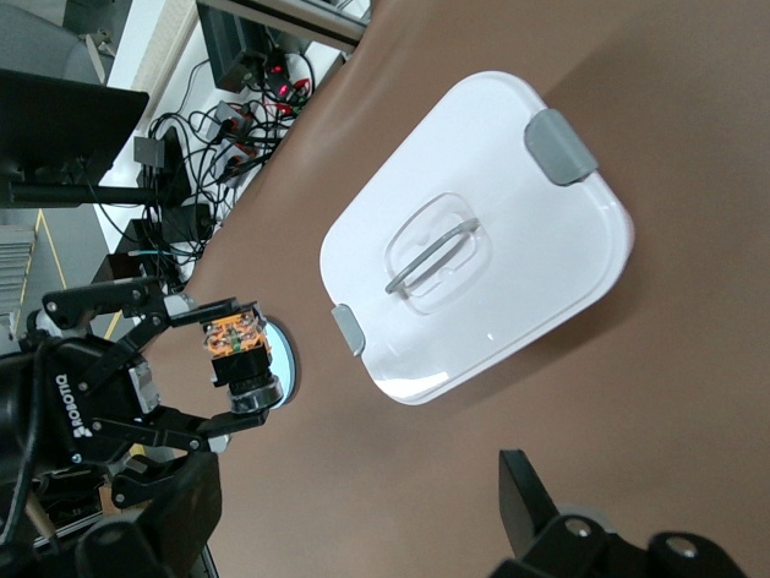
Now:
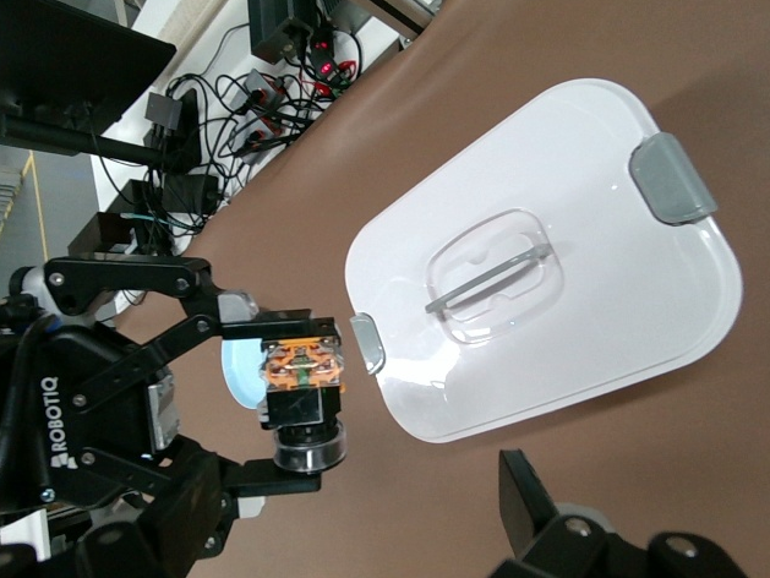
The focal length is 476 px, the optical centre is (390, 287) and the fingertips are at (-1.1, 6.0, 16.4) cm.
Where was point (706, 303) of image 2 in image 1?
[599, 248]
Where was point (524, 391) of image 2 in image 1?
[475, 347]
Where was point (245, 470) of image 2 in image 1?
[212, 422]
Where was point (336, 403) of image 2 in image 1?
[264, 360]
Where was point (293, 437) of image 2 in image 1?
[238, 389]
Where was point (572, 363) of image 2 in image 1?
[507, 316]
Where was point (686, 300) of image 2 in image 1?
[584, 248]
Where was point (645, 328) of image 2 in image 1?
[557, 277]
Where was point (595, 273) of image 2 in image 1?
[514, 237]
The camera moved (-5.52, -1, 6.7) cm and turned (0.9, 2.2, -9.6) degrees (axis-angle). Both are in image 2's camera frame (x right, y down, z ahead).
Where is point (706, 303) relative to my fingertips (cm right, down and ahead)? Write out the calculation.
Same point in image 1: (599, 248)
Lens distortion: small
Without the rotation = (599, 248) rotated by (-0.9, -2.2, 9.6) degrees = (580, 289)
Disparity in x = 580 − 706 = -126 px
Pixels from centre = 580 − 390 = 190 px
Depth = (focal length × move right − pixels from centre × move ahead) ÷ disparity = (476 × (-5.52) − 190 × 6.7) ÷ (-126) = (-2627.52 − 1273) ÷ (-126) = -3900.52 ÷ (-126) = 31.0 cm
Right of the camera ≈ 20.9 cm
Down from the camera ≈ 1.0 cm
Offset = (right, down, depth) − fingertips = (20.9, 1.0, 31.0) − (-1.1, 6.0, 16.4) = (22.0, -5.0, 14.6) cm
Is that point where the fingertips would close? no
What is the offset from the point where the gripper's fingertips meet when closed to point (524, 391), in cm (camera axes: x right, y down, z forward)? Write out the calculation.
Same point in image 1: (475, 347)
Lens distortion: small
Without the rotation = (475, 347) rotated by (-0.9, -2.2, 9.6) degrees = (445, 366)
Disparity in x = 445 − 524 = -79 px
Pixels from centre = 445 − 390 = 55 px
Depth = (focal length × move right − pixels from centre × move ahead) ÷ disparity = (476 × (-5.52) − 55 × 6.7) ÷ (-79) = (-2627.52 − 368.5) ÷ (-79) = -2996.02 ÷ (-79) = 37.9 cm
Right of the camera = (x − centre x) × depth ÷ focal length = (524 − 390) × 37.9 ÷ 476 = 10.7 cm
Down from the camera = (y − centre y) × depth ÷ focal length = (391 − 287) × 37.9 ÷ 476 = 8.3 cm
Offset = (right, down, depth) − fingertips = (10.7, 8.3, 37.9) − (-1.1, 6.0, 16.4) = (11.8, 2.3, 21.5) cm
Is that point where the fingertips would close? no
